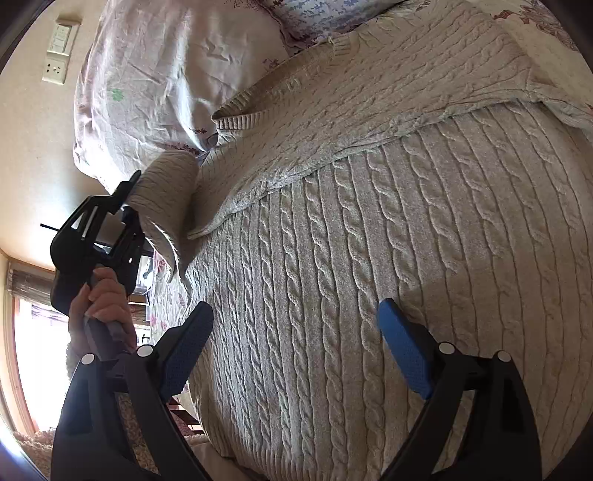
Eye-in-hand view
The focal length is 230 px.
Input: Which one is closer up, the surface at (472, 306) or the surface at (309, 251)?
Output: The surface at (472, 306).
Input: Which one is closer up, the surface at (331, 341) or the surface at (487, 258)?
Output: The surface at (487, 258).
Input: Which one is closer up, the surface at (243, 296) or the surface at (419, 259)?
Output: The surface at (419, 259).
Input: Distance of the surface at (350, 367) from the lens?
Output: 11.7 cm.
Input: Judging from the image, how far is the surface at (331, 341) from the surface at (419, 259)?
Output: 7.1 cm.
